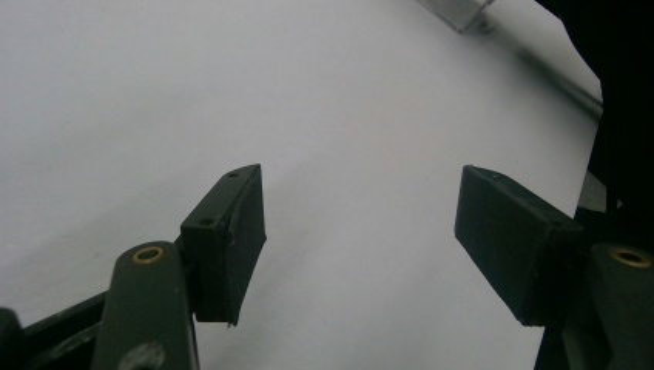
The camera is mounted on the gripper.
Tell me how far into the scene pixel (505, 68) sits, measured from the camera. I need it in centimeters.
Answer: ~33.4 centimeters.
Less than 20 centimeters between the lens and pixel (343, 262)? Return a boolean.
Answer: True
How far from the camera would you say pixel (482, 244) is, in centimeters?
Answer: ~9.4 centimeters.
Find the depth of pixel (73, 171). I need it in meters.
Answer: ~0.143 meters.
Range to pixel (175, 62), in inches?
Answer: ~7.6 inches.
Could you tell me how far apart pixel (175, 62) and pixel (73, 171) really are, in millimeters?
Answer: ~84 millimeters.
